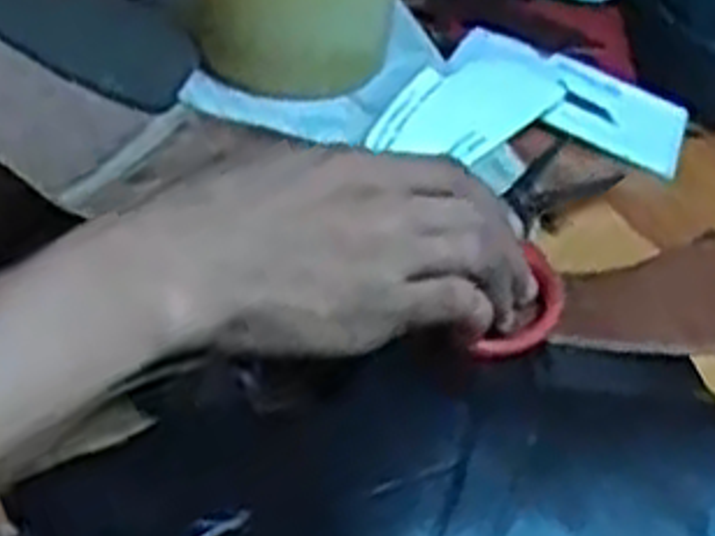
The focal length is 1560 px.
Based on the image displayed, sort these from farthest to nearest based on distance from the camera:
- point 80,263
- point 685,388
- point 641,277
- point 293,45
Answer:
point 293,45 > point 641,277 > point 685,388 > point 80,263

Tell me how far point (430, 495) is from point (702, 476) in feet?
0.36

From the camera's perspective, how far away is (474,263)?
57.4 centimetres

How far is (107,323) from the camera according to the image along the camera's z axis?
533 millimetres

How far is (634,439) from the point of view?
0.56m

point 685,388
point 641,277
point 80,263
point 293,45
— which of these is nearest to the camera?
point 80,263

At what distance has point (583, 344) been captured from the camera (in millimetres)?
617

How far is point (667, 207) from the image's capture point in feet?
2.37

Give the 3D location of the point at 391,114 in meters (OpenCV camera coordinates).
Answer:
(0.016, -0.072, 0.729)

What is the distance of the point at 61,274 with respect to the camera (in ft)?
1.73

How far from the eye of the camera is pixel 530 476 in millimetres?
524

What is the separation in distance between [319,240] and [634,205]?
0.22 m

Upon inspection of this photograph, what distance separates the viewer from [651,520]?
1.738 feet

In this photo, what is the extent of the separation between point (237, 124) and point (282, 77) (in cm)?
5.9

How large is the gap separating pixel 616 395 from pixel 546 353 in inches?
1.24

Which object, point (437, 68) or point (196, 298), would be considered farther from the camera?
point (437, 68)

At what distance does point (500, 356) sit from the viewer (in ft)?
1.92

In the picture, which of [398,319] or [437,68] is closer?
[398,319]

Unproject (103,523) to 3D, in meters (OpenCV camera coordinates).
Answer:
(-0.085, 0.086, 0.534)

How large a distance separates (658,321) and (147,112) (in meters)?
0.25

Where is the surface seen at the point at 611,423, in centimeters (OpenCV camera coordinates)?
(9.3, 5.7, 56.7)

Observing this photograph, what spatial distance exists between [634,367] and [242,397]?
15.5 centimetres

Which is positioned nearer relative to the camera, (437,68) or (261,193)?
(261,193)
